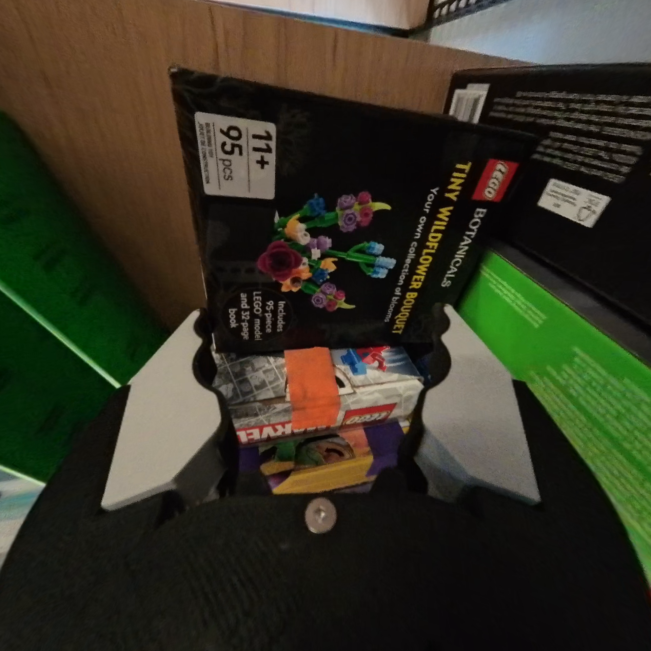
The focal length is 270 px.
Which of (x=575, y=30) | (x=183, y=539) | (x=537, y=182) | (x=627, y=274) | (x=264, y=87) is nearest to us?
(x=183, y=539)

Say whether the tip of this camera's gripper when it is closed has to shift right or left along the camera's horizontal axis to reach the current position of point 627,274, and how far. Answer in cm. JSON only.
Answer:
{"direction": "right", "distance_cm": 11.4}

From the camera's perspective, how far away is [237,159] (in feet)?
0.30

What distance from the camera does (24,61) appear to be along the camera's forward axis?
14.0 cm

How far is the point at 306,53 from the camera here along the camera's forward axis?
0.16 metres

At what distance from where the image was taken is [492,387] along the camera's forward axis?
3.25 inches

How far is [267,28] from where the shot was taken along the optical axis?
15.2 cm

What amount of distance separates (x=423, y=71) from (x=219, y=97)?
6.68 inches

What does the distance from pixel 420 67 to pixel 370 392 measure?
0.686 feet

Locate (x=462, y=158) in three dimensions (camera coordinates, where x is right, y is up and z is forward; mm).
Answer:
(53, 65, 106)

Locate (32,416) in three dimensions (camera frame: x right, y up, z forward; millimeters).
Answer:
(-213, -66, 198)

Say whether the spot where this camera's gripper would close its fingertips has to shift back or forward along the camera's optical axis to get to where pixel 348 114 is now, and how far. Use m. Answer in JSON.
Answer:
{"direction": "back", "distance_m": 0.064}

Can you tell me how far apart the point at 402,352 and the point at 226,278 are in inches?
4.35

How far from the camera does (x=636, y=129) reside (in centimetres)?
9.5

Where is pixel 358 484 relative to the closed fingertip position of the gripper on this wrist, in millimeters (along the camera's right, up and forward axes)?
(27, -133, 53)

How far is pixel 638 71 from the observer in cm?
9.4

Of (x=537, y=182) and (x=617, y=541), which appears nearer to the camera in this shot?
(x=617, y=541)

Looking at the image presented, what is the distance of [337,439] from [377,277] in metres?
0.10

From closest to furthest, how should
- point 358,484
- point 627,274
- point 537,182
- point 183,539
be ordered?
point 183,539
point 627,274
point 537,182
point 358,484

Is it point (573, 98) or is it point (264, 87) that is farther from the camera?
point (573, 98)

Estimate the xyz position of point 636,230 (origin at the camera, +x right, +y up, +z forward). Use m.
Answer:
(0.112, 0.034, 0.098)

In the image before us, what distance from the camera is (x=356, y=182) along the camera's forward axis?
0.339ft

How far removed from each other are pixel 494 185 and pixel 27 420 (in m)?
0.32

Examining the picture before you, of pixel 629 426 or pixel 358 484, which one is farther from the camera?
pixel 358 484

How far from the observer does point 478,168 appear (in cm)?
10.9

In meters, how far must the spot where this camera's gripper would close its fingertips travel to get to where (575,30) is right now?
0.49

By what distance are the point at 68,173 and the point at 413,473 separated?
0.27 m
